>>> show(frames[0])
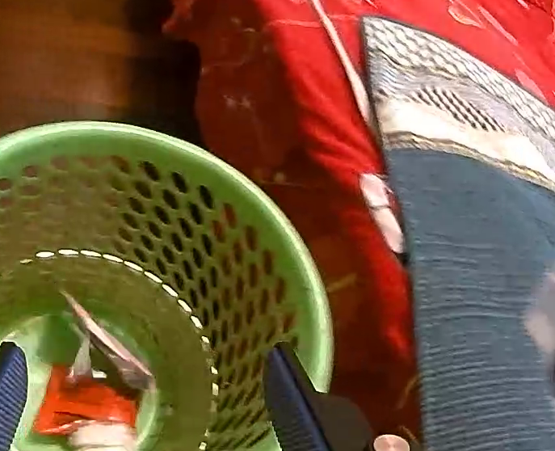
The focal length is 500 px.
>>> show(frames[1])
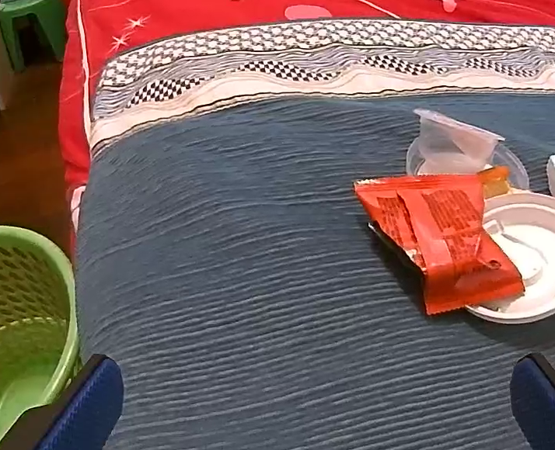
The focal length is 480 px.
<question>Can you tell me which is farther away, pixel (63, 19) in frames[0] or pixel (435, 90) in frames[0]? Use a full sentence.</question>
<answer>Of pixel (63, 19) in frames[0] and pixel (435, 90) in frames[0], the one with the larger depth is pixel (63, 19) in frames[0].</answer>
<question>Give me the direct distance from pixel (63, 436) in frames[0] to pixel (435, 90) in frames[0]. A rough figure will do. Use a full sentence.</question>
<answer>The estimated distance from pixel (435, 90) in frames[0] to pixel (63, 436) in frames[0] is 0.45 m.</answer>
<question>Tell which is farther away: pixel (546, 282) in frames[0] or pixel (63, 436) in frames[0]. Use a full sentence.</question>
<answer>Of pixel (546, 282) in frames[0] and pixel (63, 436) in frames[0], the more distant from the viewpoint is pixel (63, 436) in frames[0].</answer>
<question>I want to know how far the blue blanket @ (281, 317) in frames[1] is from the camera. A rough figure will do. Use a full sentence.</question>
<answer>The blue blanket @ (281, 317) in frames[1] sits 0.26 m from the camera.</answer>
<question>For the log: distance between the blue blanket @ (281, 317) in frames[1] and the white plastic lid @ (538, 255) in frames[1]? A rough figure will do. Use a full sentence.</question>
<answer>The 3D distance between the blue blanket @ (281, 317) in frames[1] and the white plastic lid @ (538, 255) in frames[1] comes to 0.16 m.</answer>
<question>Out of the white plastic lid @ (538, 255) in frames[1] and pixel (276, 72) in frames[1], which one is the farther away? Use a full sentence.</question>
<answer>Between the white plastic lid @ (538, 255) in frames[1] and pixel (276, 72) in frames[1], the one lying at greater depth is pixel (276, 72) in frames[1].</answer>
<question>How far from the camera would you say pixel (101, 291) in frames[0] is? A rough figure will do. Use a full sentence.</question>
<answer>The photo places pixel (101, 291) in frames[0] at a depth of 0.46 m.</answer>
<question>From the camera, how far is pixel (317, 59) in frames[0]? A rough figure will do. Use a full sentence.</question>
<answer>Judging by eye, pixel (317, 59) in frames[0] is 0.43 m from the camera.</answer>
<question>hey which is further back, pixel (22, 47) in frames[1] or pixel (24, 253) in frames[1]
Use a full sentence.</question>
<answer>Of pixel (22, 47) in frames[1] and pixel (24, 253) in frames[1], the more distant from the viewpoint is pixel (22, 47) in frames[1].</answer>
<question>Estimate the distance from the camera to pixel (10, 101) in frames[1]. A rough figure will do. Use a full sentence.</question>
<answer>Seen from the camera, pixel (10, 101) in frames[1] lies at a depth of 1.42 m.</answer>
